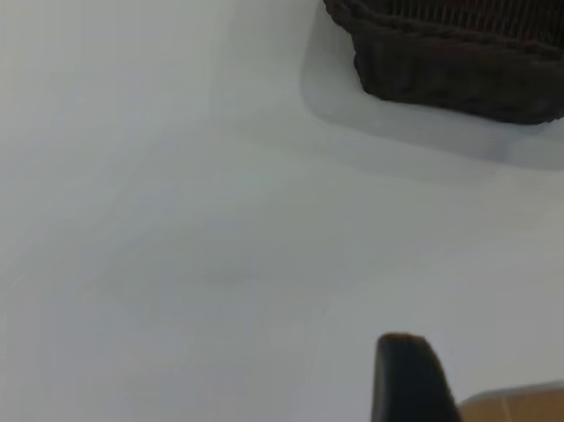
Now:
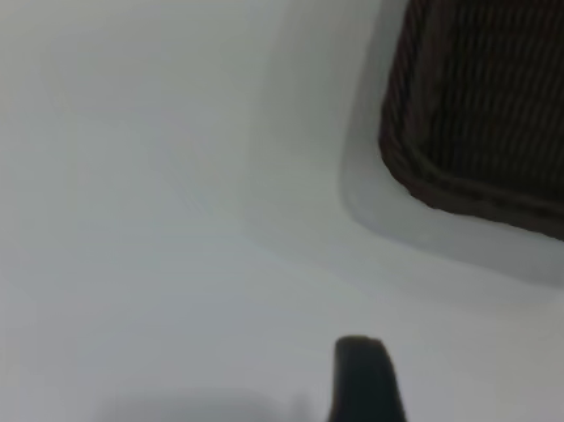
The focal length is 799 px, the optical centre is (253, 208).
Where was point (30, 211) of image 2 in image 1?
[22, 112]
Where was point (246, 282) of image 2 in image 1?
[217, 165]
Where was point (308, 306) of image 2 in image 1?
[273, 183]
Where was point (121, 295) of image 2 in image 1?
[102, 178]
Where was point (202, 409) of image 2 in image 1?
[175, 270]
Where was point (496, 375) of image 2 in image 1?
[449, 235]
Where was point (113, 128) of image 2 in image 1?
[98, 47]
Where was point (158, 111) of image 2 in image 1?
[139, 33]
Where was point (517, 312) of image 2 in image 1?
[466, 183]
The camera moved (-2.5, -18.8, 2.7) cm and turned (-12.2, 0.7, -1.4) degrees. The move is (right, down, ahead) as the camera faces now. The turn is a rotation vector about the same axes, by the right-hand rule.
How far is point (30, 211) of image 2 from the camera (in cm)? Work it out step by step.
Same point in image 1: (22, 112)
Lens distortion: small
Without the rotation = (22, 112) rotated by (12.2, -0.7, 1.4) degrees = (4, -75)
Shift in y = -75 − 211 = -286 px
Pixels from centre = -75 − 208 = -283 px
Depth = (focal length × move down − pixels from centre × move ahead) ÷ shift = (799 × (-18.8) − (-283) × 2.7) ÷ (-286) = (-15021.2 − (-764.1)) ÷ (-286) = -14257.1 ÷ (-286) = 49.9 cm
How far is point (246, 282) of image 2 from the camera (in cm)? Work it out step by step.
Same point in image 1: (217, 165)
Lens distortion: small
Without the rotation = (217, 165) rotated by (12.2, -0.7, 1.4) degrees = (209, -11)
Shift in y = -11 − 282 = -293 px
Pixels from centre = -11 − 208 = -219 px
Depth = (focal length × move down − pixels from centre × move ahead) ÷ shift = (799 × (-18.8) − (-219) × 2.7) ÷ (-293) = (-15021.2 − (-591.3)) ÷ (-293) = -14429.9 ÷ (-293) = 49.2 cm
